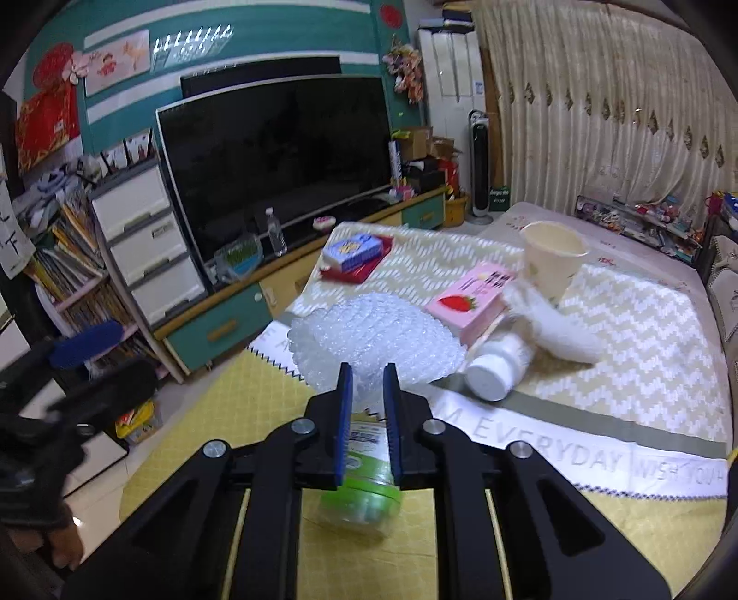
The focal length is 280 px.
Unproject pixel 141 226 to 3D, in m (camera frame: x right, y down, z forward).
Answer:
(-0.864, -0.292, 0.809)

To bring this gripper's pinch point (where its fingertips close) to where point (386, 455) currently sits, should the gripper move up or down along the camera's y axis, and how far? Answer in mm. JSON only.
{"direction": "down", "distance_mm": 53}

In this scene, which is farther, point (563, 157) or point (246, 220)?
point (563, 157)

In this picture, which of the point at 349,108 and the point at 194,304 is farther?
the point at 349,108

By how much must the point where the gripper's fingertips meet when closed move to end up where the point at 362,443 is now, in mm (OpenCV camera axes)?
(-3, 49, 28)

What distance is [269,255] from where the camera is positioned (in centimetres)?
129.5

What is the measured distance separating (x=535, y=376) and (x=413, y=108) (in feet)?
8.289

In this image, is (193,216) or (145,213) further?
(193,216)

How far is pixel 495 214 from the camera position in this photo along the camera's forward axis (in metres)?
2.222

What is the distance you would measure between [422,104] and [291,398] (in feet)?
8.518

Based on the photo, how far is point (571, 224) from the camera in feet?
5.537

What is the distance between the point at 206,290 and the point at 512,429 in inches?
49.33

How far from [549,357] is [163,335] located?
127.5cm

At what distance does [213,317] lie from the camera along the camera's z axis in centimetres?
112.3

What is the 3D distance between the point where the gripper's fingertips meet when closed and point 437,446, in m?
0.061

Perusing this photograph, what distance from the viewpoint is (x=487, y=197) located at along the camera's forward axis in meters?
2.119

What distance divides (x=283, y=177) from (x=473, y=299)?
1.429m

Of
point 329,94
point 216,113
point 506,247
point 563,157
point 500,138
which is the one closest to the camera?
point 506,247

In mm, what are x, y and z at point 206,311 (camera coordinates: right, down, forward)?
(-687, 39, 1090)

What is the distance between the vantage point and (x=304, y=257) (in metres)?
1.356

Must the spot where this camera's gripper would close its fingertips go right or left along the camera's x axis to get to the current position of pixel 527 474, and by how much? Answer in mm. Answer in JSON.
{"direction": "right", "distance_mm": 41}

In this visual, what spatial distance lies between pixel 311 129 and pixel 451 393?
160.6 cm

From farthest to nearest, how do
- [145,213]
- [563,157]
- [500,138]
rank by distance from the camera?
[500,138]
[563,157]
[145,213]

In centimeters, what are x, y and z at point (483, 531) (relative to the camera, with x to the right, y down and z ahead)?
(2.4, 4.7, 4.0)

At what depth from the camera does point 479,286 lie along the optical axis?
0.926ft

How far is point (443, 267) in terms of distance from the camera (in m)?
0.380

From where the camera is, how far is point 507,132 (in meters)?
2.080
